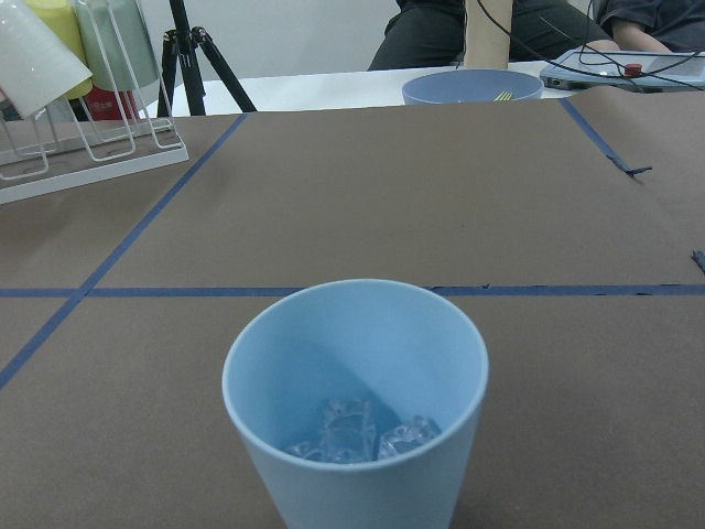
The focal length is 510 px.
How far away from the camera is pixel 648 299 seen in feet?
0.965

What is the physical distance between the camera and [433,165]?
0.483m

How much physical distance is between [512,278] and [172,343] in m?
0.210

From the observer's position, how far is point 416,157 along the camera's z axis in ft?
1.656

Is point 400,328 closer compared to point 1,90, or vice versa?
point 400,328

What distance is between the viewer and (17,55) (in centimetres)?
44.1

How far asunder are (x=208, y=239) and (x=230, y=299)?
0.285ft

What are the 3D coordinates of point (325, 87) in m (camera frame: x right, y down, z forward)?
(-0.062, -0.409, 1.164)

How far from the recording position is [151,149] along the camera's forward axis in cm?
56.9

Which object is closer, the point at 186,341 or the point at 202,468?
the point at 202,468

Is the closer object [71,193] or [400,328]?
[400,328]

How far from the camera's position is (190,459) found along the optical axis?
0.228 m

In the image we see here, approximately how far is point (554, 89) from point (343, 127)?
1.986ft

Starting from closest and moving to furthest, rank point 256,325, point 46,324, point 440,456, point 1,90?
point 440,456
point 256,325
point 46,324
point 1,90

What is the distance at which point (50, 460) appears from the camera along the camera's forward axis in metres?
0.233

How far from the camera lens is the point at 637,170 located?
1.413 ft

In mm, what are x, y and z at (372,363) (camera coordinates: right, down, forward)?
(8, 37, 196)

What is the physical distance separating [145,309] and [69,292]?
66mm

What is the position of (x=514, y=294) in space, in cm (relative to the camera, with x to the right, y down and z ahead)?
(9.7, 1.6, 30.8)

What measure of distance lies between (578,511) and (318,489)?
0.397ft

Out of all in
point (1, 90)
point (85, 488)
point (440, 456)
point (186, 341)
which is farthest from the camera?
point (1, 90)

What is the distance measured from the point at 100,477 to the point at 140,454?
0.018 metres

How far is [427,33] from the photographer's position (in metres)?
1.351
